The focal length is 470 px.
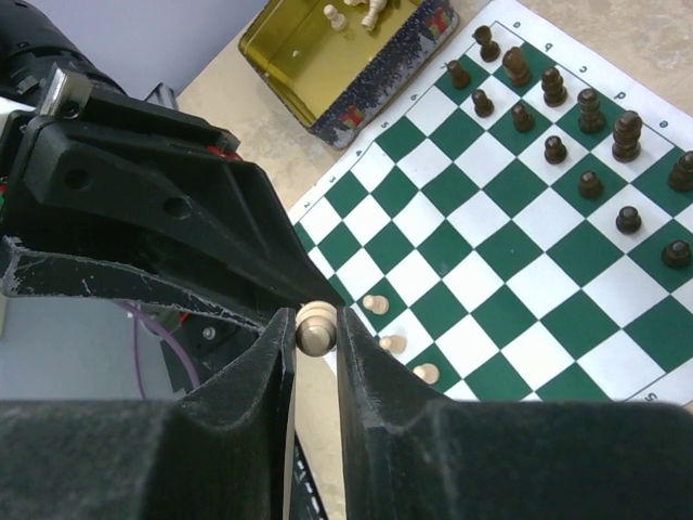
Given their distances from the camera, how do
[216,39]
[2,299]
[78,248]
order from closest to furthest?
1. [78,248]
2. [216,39]
3. [2,299]

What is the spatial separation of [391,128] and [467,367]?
0.756ft

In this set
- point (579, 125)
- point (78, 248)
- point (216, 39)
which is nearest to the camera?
point (78, 248)

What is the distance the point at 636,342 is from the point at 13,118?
36.3 cm

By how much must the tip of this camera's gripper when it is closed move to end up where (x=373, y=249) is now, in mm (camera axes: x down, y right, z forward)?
(-27, 33, 288)

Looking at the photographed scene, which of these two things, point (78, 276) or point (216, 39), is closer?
point (78, 276)

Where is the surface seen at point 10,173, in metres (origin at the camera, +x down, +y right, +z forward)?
(-0.028, -0.109, 0.146)

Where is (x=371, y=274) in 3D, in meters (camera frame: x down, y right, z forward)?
(0.013, 0.022, 0.433)

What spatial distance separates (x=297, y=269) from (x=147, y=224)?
63 mm

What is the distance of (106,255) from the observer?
0.17 meters

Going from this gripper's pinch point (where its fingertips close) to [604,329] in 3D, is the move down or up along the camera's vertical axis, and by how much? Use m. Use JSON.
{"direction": "down", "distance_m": 0.031}

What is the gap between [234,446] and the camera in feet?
0.16

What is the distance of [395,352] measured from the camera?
40.4 centimetres

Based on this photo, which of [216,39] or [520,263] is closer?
[520,263]

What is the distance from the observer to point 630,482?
32 millimetres

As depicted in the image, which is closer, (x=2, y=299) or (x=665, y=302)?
(x=665, y=302)

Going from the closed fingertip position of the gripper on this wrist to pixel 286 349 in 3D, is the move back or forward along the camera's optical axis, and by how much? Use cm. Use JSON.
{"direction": "back", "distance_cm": 4.2}

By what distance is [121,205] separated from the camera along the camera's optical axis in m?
0.15

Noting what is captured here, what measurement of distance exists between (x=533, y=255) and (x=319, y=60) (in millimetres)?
312

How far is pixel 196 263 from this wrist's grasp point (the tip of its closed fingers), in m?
0.07

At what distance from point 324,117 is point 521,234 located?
0.660 feet

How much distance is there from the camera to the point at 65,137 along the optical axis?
13.3cm

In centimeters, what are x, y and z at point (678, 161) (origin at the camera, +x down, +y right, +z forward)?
(-6.2, 20.9, 30.6)

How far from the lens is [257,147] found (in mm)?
542

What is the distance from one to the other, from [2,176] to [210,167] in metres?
0.07

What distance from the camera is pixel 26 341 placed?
705 mm

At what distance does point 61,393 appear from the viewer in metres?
0.63
